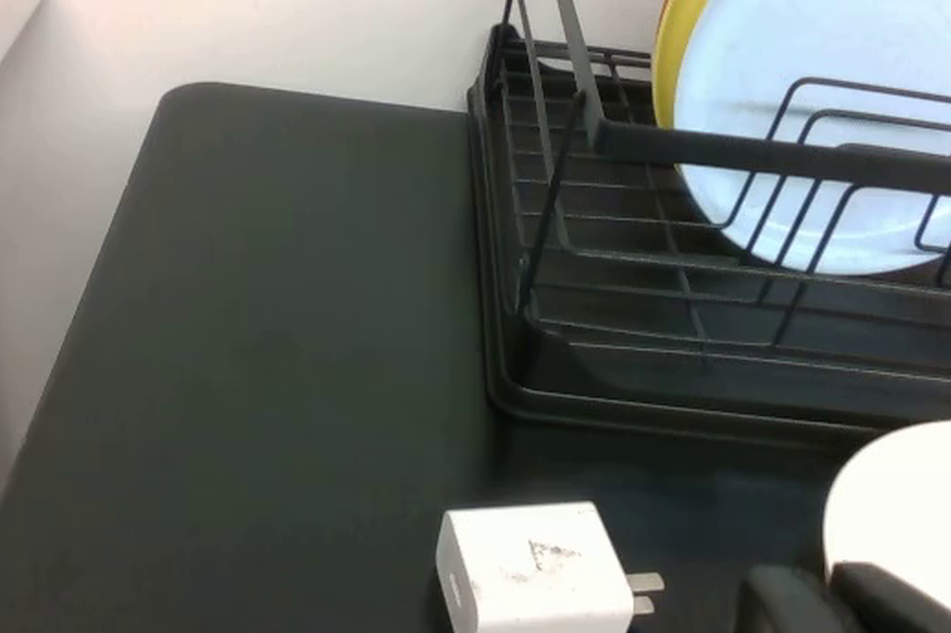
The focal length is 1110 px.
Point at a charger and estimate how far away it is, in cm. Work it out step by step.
Position in the image: (535, 582)
Edges: (443, 589), (624, 573)
Size in pixels = √((624 − 443)² + (589 − 573)²) = 182 px
Actual size ≈ 6.0 cm
Distance = focal length × actual size ÷ size in pixels = 1110 × 6.0 ÷ 182 = 36.6 cm
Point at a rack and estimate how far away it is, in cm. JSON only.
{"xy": [628, 320], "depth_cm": 50.1}
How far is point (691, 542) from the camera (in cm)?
42.0
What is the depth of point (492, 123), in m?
0.635
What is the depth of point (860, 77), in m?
0.487
